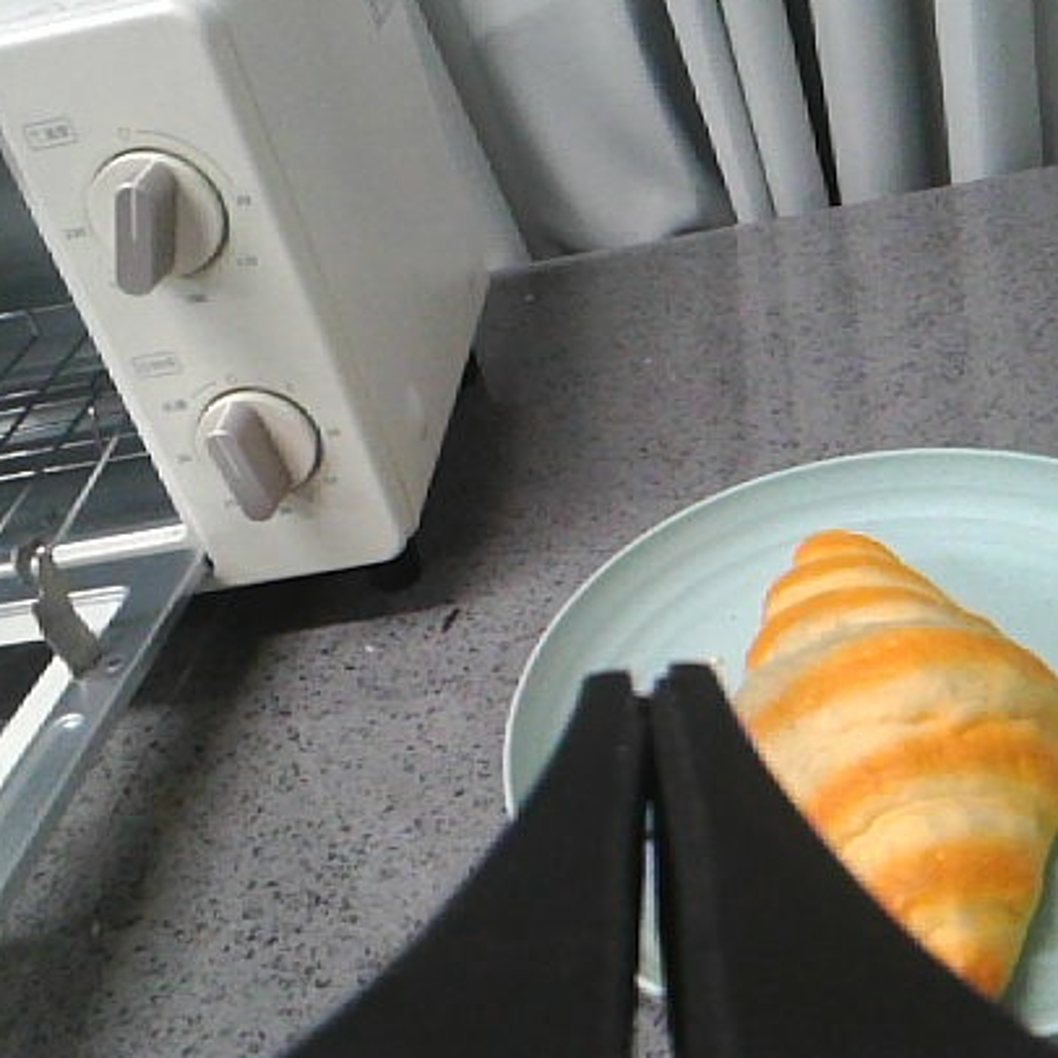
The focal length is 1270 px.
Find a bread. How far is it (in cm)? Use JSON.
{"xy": [918, 733], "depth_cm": 27.3}
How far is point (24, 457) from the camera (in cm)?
50.2
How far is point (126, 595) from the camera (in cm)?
39.8
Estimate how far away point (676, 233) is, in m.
0.68
